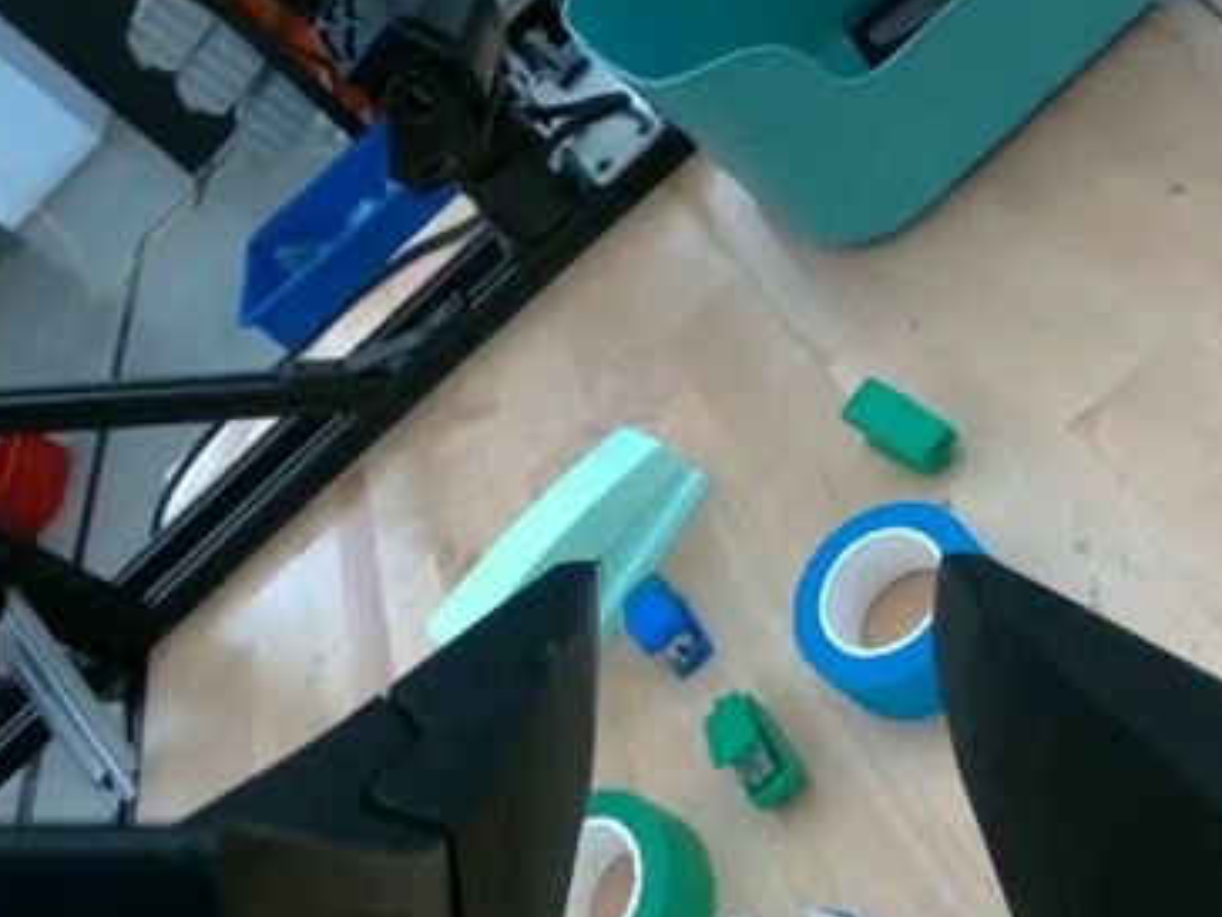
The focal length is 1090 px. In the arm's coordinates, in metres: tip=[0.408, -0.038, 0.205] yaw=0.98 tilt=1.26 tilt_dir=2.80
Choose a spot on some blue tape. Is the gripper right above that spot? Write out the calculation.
Blue tape: pixel (887, 609)
Where the gripper would land: below the image
Offset right in the image ≈ -0.071 m
Offset up in the image ≈ 0.144 m
Image right, in the arm's axes = (cos(yaw), sin(yaw)) = (cos(0.98), sin(0.98)) = (0.557, 0.830)
Image up, in the arm's axes = (-sin(yaw), cos(yaw)) = (-0.830, 0.557)
Move = offset right * image right + offset up * image up = -0.071 * (0.557, 0.830) + 0.144 * (-0.830, 0.557) = (-0.159, 0.021) m
Target = tip + move = (0.408, -0.038) + (-0.159, 0.021) = (0.249, -0.017) m
Distance to move = sqrt((-0.159)^2 + 0.021^2) = 0.160 m
Lined up (within 0.02 m)? 0.160 >= 0.02, so no
